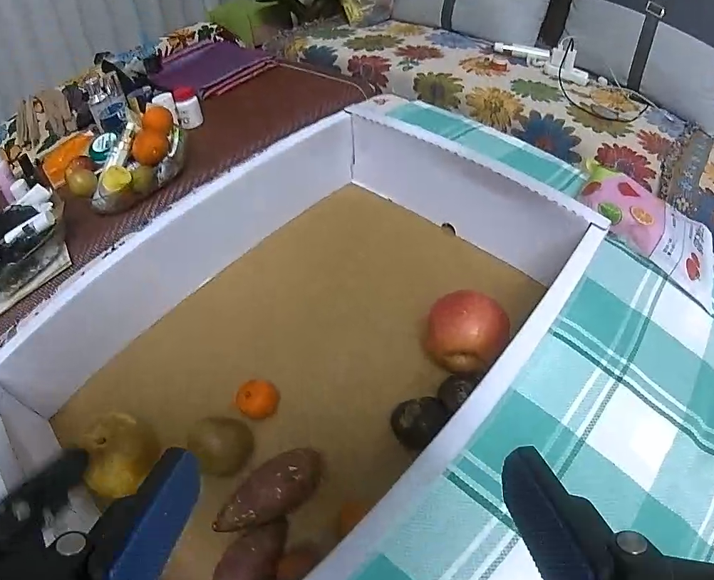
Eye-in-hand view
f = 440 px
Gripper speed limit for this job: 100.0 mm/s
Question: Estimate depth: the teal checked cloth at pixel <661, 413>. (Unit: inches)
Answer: 12.8 in

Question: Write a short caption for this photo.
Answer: Assorted produce in a shallow open box

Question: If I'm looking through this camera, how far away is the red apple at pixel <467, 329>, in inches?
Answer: 12.7 in

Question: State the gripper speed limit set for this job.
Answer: 100.0 mm/s

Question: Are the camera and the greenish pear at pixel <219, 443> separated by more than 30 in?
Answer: No

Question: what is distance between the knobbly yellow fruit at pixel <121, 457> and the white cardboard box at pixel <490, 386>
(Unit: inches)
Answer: 10.3 in

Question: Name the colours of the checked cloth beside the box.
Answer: The checked cloth is teal and white.

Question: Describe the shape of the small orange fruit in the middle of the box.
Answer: Round, slightly flattened

